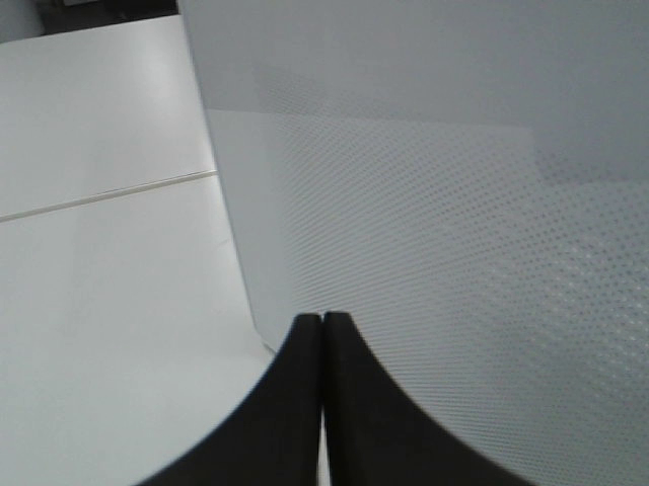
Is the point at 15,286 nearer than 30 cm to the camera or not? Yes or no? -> No
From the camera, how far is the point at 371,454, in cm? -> 6.5
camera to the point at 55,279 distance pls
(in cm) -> 40.4
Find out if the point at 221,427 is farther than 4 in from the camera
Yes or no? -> No
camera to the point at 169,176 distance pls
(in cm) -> 50.8
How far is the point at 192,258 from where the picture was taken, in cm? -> 40.5
